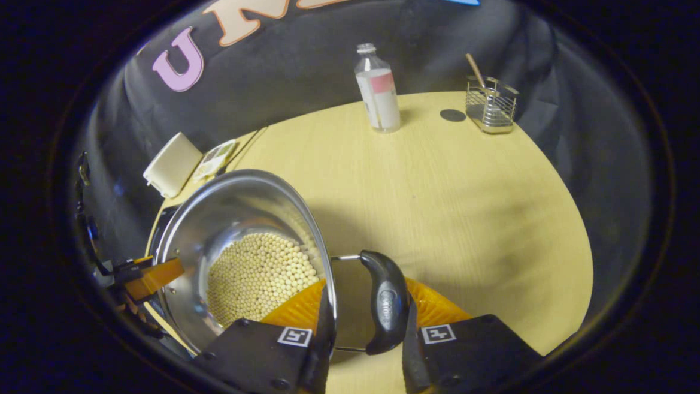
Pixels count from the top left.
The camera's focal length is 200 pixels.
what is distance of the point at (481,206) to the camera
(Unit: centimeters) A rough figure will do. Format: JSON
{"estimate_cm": 20}

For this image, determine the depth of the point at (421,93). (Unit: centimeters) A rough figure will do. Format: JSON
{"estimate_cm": 41}

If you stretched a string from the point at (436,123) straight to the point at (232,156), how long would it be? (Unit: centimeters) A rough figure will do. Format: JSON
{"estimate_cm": 55}

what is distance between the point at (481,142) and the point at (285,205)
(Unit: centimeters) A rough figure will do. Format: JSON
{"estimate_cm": 32}

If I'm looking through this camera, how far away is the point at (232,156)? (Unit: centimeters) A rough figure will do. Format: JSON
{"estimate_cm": 49}

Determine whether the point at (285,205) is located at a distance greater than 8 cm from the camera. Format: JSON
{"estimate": true}

